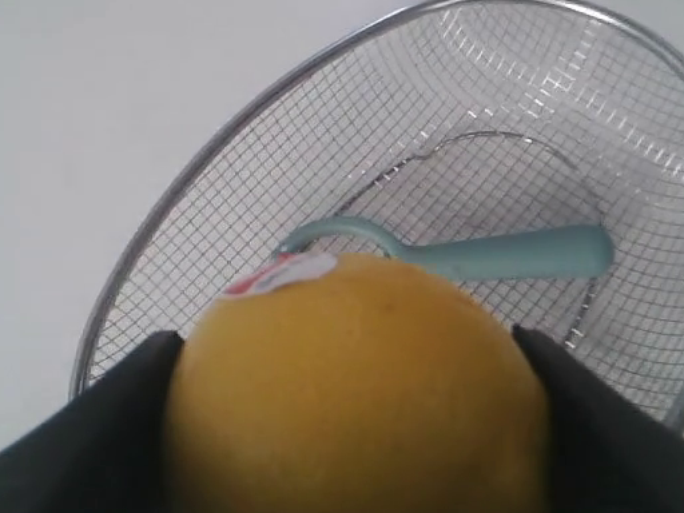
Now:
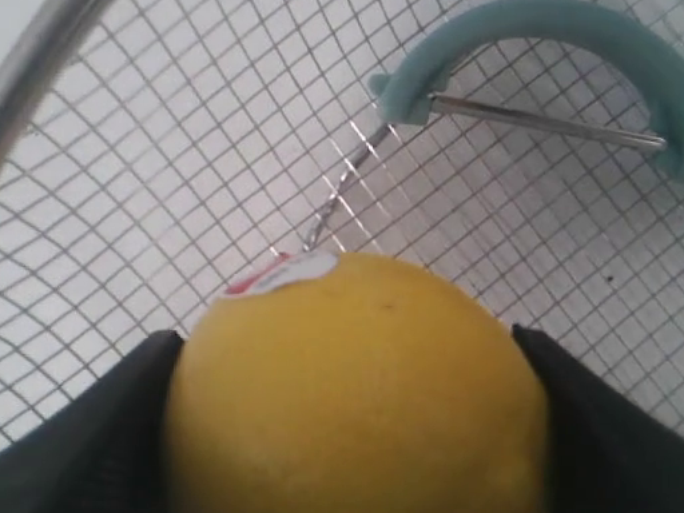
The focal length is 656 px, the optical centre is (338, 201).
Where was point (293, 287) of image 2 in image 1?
moved
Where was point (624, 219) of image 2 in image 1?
hidden
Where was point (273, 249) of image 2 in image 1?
hidden
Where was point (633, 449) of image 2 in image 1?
on the gripper
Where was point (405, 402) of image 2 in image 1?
moved
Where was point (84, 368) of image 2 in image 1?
hidden
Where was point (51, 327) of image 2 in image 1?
hidden
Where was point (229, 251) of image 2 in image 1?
hidden
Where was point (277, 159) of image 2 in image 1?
hidden
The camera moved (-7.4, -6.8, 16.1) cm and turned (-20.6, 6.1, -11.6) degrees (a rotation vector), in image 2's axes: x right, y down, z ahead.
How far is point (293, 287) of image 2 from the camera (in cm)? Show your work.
Same point in image 1: it moved, so can't triangulate
Depth by eye ≈ 9.5 cm
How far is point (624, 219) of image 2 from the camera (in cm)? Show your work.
Same point in image 1: hidden, so can't triangulate
Depth by eye ≈ 16.4 cm
